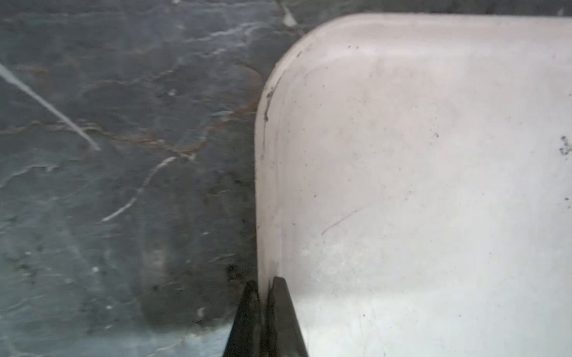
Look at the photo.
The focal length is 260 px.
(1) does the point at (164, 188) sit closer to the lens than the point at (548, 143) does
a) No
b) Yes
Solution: b) Yes
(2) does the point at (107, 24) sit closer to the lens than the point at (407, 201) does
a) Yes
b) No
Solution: a) Yes
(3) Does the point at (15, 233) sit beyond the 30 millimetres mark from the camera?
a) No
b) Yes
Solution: b) Yes
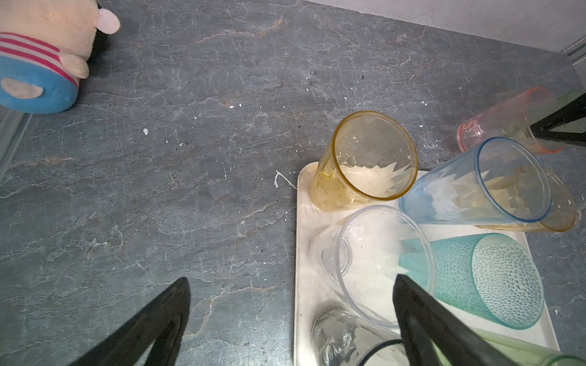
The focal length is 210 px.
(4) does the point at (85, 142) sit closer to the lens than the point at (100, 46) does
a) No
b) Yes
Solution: b) Yes
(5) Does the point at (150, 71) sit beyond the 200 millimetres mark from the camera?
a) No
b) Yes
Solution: b) Yes
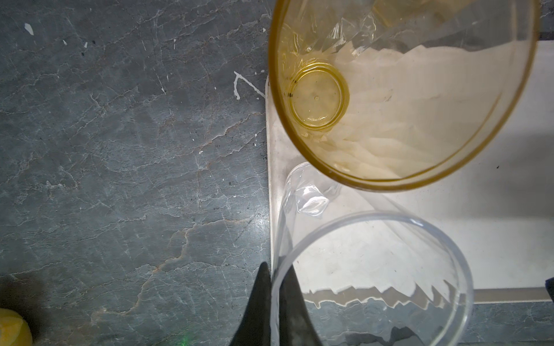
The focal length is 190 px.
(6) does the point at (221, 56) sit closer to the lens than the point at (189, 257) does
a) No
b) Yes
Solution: b) Yes
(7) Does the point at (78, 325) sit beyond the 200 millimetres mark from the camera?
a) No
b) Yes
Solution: b) Yes
